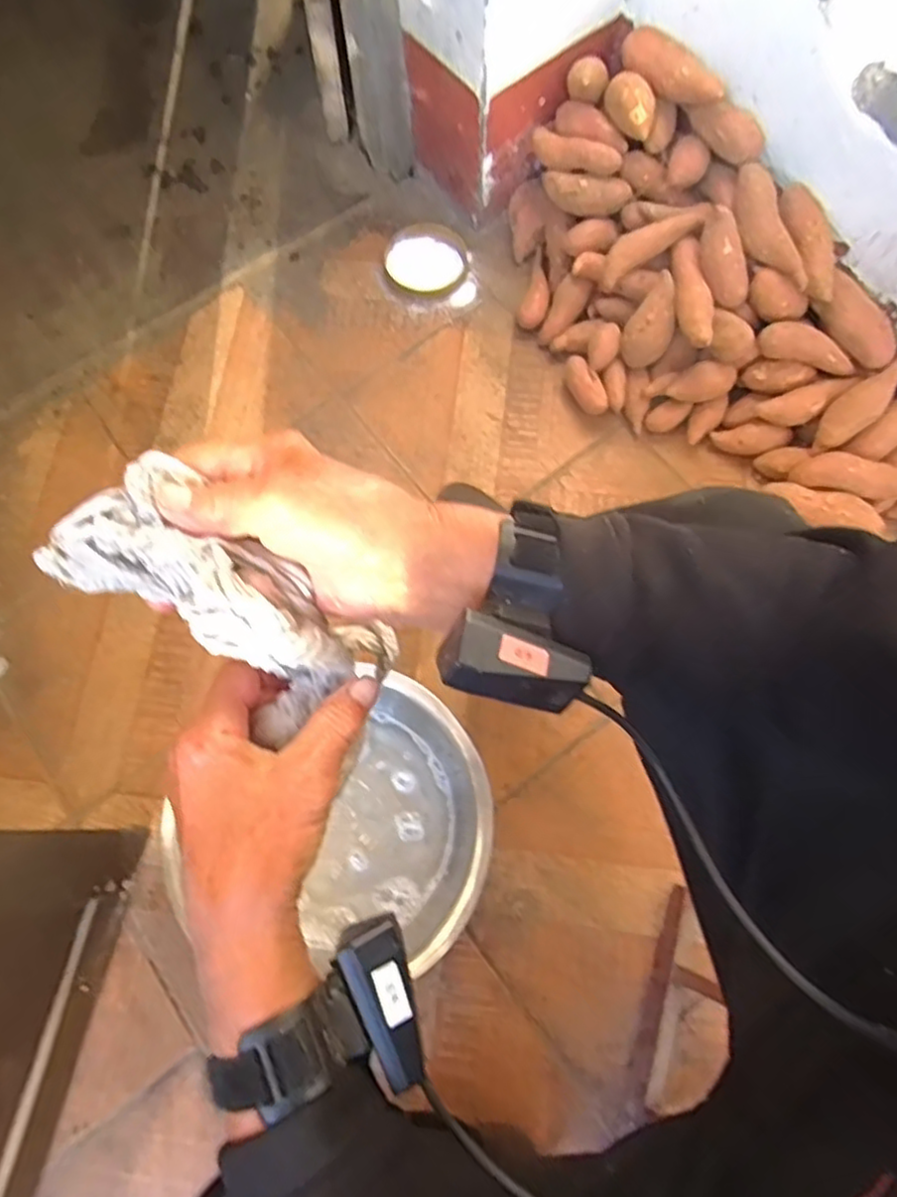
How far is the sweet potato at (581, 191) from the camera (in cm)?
96.6
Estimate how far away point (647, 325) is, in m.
0.93
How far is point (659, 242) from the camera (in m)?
0.91
